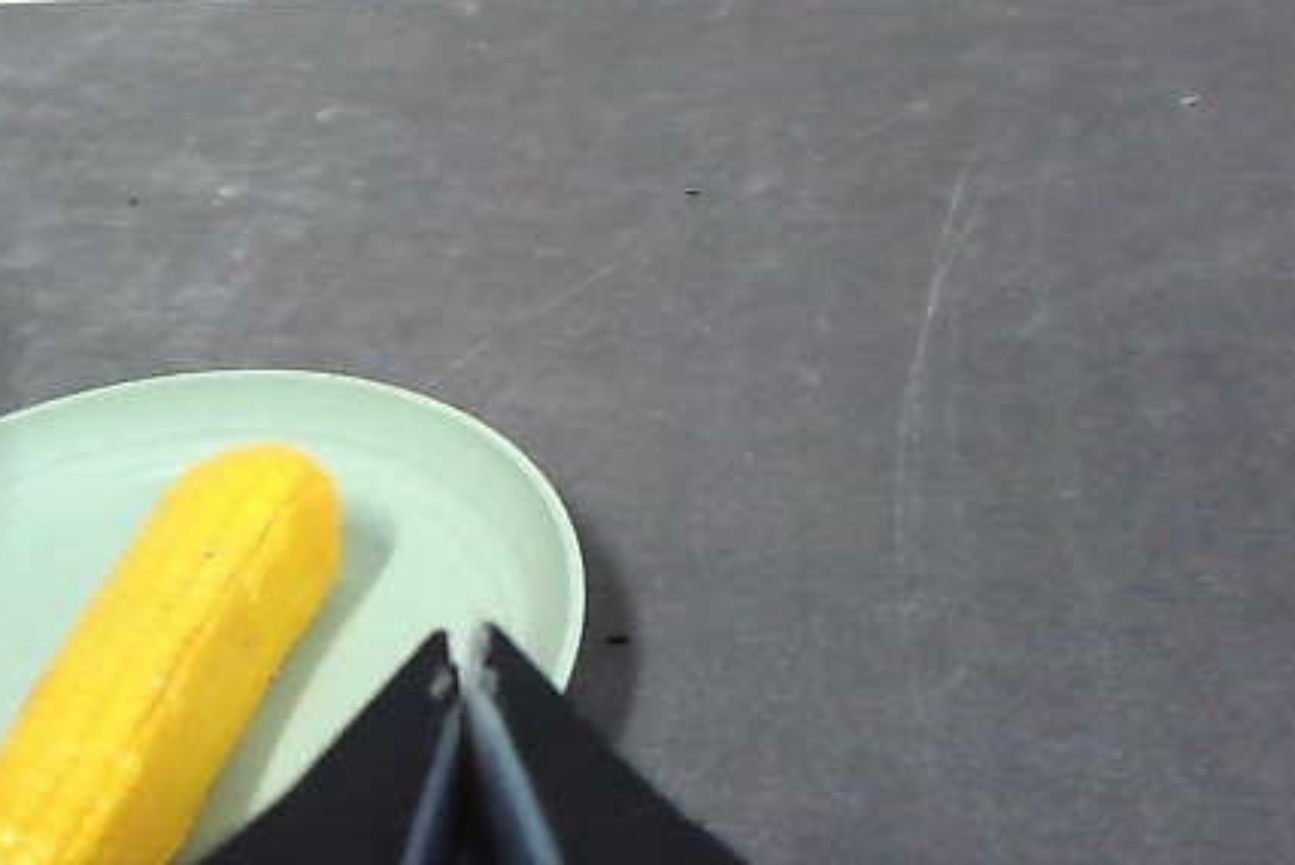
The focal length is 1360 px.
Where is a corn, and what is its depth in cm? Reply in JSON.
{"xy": [110, 760], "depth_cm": 24.7}
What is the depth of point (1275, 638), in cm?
29.1
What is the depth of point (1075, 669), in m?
0.29
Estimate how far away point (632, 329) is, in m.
0.43
